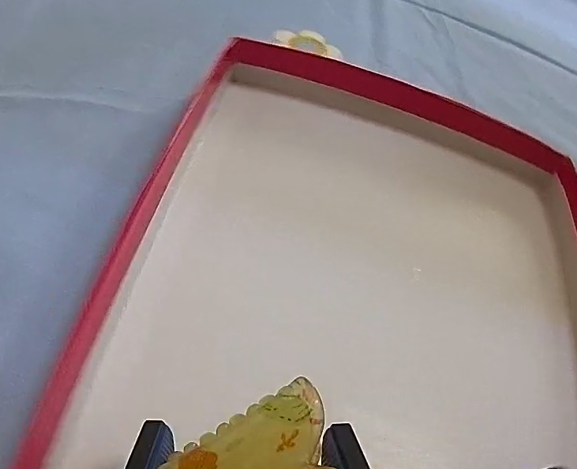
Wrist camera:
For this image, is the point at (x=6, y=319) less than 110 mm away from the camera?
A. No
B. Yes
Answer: A.
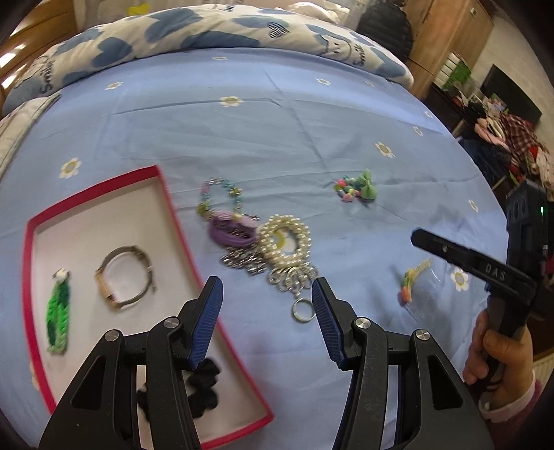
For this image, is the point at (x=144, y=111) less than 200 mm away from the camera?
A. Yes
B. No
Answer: B.
